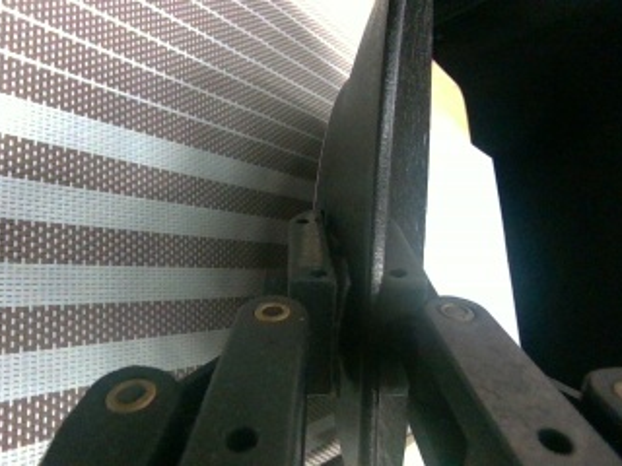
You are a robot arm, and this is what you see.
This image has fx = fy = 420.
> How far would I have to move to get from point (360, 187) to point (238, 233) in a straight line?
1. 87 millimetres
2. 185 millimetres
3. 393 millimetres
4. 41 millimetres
1
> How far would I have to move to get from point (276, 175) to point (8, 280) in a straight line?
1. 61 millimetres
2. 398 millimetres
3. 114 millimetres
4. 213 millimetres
3
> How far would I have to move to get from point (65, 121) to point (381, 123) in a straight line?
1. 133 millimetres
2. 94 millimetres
2
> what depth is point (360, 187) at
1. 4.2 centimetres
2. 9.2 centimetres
2
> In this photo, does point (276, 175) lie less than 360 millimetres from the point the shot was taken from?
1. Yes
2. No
1
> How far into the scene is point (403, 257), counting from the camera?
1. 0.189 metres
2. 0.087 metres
2
